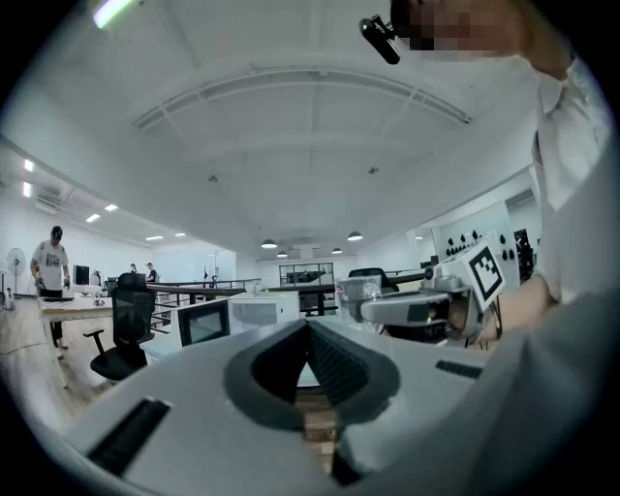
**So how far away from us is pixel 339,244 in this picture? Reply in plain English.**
It's about 8.30 m away.

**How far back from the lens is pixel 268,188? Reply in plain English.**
3.95 m.

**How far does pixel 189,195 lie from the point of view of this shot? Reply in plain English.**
Depth: 2.77 m.

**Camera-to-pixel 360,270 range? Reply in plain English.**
It's roughly 1.24 m from the lens.

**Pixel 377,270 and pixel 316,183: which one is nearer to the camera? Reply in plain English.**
Pixel 377,270 is closer to the camera.

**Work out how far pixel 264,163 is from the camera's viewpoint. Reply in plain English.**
Looks like 3.05 m.

